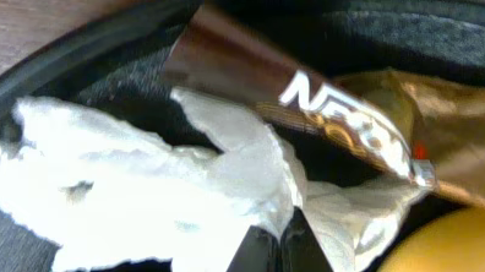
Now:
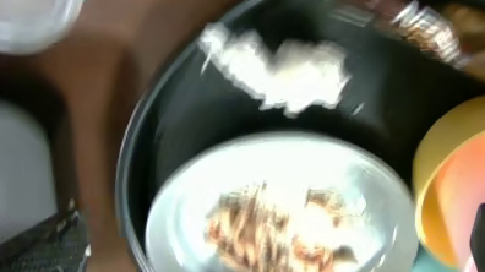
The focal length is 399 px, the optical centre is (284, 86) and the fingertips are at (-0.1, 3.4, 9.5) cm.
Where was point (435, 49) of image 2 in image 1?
[375, 151]
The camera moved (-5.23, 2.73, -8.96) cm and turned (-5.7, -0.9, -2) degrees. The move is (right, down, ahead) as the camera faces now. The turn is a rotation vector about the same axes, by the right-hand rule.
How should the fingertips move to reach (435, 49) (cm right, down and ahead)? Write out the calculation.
In image 1: (375, 151)
Lens distortion: small
Without the rotation = (375, 151) rotated by (5.7, 0.9, 2) degrees = (379, 114)
Parallax in y = 114 - 49 = 65 px
Pixels from centre = 114 - 86 = 28 px
Depth = (focal length · move down - pixels from centre · move ahead) / parallax = (399 · 2.73 - 28 · (-8.96)) / 65 = (1089.27 - (-250.88)) / 65 = 1340.15 / 65 = 20.6 cm
Right of the camera = (x - centre x) · depth / focal length = (435 - 284) · 20.6 / 399 = 7.8 cm
Down from the camera = (y - centre y) · depth / focal length = (49 - 86) · 20.6 / 399 = -1.9 cm
From the fingertips = (right, down, depth) - fingertips = (7.8, -1.9, 20.6) - (-0.1, 3.4, 9.5) = (7.9, -5.3, 11.1) cm
Between the fingers? no
